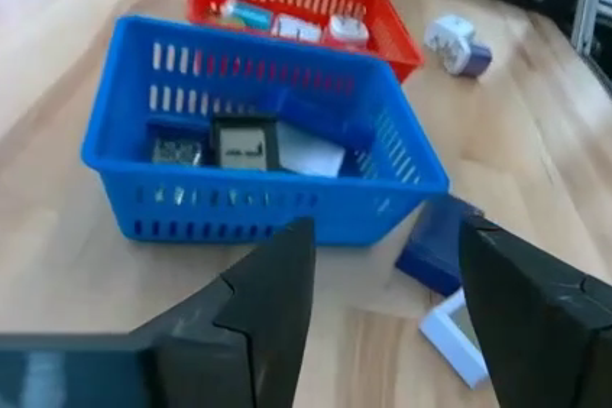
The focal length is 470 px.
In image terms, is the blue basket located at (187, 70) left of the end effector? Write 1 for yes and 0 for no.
1
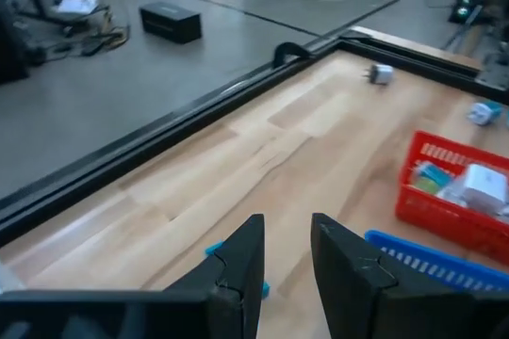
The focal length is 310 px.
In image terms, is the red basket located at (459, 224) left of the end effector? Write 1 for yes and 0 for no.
0
